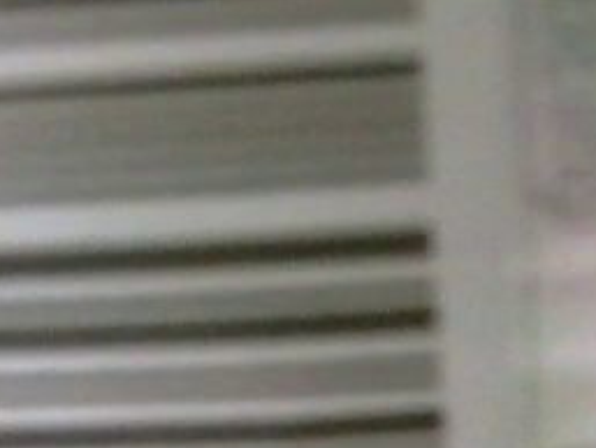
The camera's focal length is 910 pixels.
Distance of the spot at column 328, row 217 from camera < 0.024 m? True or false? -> False.
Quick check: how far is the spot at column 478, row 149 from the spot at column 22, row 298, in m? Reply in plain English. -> The distance separating the spot at column 478, row 149 and the spot at column 22, row 298 is roughly 0.025 m.
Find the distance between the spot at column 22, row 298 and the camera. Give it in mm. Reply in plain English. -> The spot at column 22, row 298 sits 51 mm from the camera.
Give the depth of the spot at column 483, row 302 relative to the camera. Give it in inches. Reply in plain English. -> Relative to the camera, the spot at column 483, row 302 sits at a depth of 1.8 in.
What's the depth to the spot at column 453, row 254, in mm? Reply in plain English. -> Looking through the camera, the spot at column 453, row 254 is about 45 mm away.
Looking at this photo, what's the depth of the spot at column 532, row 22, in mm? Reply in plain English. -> From the lens, the spot at column 532, row 22 is about 42 mm away.
